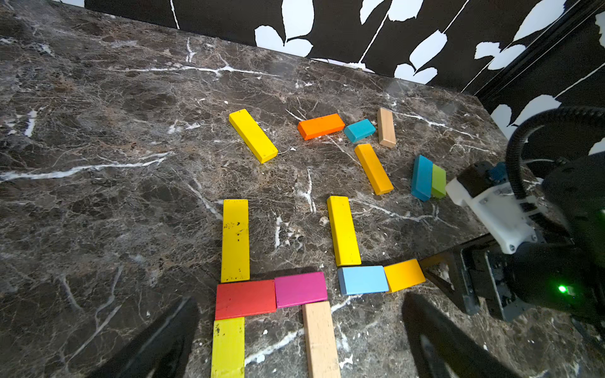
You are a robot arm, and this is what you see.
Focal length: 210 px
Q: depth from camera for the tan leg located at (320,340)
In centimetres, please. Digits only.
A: 21.8
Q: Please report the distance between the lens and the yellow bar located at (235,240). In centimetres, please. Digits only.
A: 24.1
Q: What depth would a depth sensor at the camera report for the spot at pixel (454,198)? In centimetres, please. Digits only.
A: 26.2
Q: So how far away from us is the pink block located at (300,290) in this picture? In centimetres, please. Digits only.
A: 23.5
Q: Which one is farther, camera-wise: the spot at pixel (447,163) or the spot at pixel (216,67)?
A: spot at pixel (447,163)
